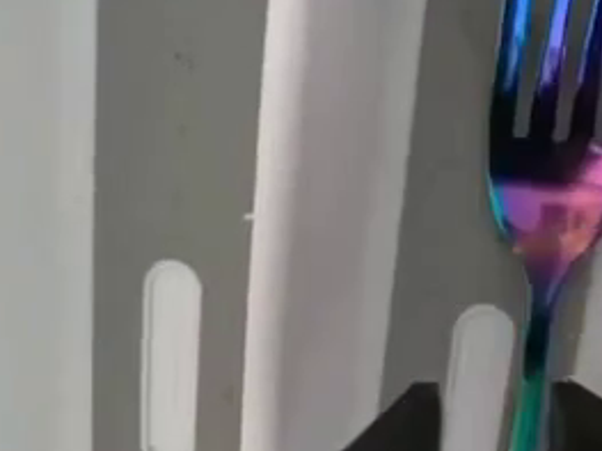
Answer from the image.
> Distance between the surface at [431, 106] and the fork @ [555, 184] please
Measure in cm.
2.4 centimeters
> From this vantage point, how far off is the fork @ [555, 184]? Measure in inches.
4.6 inches
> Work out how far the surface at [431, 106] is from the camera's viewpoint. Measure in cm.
12.4 centimeters
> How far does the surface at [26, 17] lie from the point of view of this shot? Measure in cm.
13.7 centimeters
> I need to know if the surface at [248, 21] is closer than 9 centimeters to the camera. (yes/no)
no
